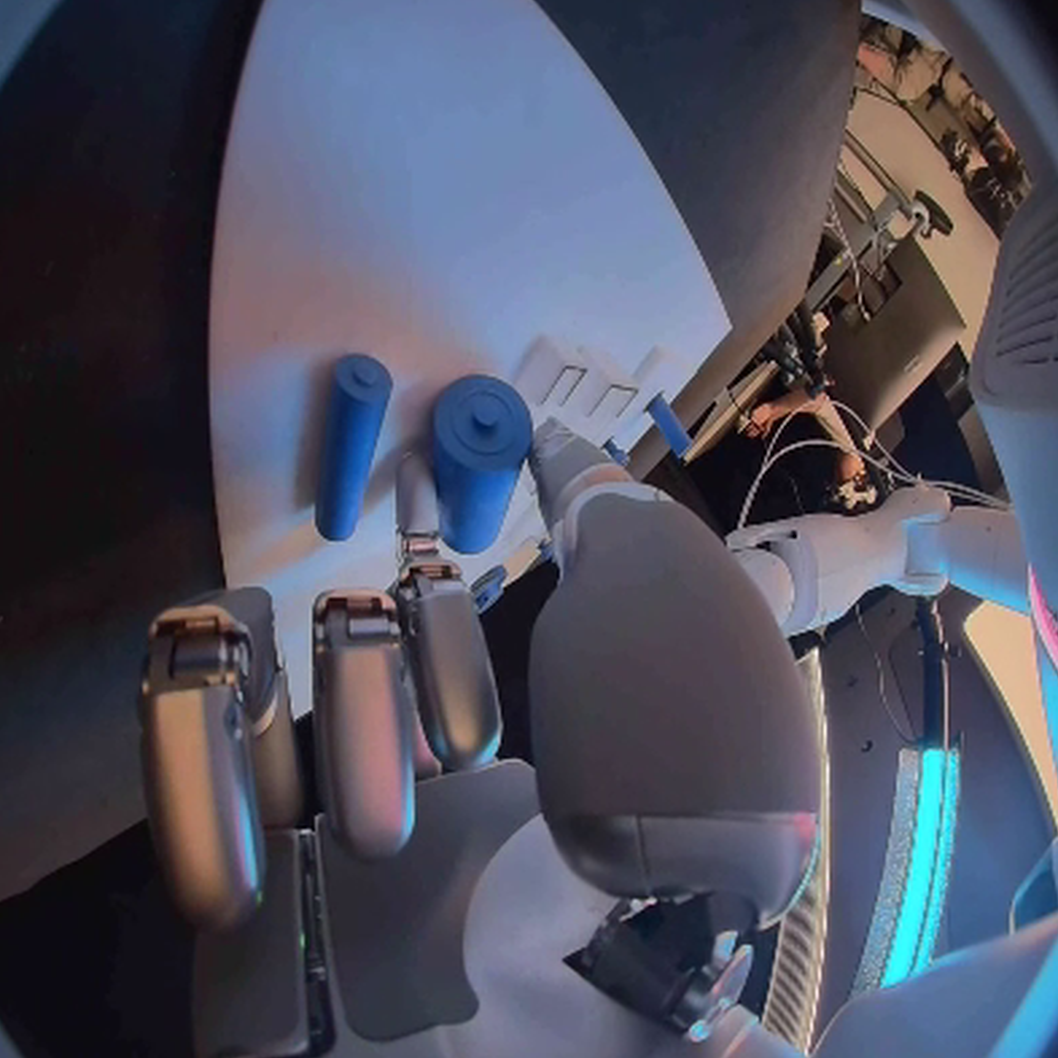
Prompt: Between the board located at (x=456, y=154) and the thick blue cylinder located at (x=477, y=459), which is nearer the lens?
Response: board

Prompt: How big is the slimmer blue cylinder located at (x=348, y=440) along its longest side? Use centimeters. Number only.
Response: 4.8

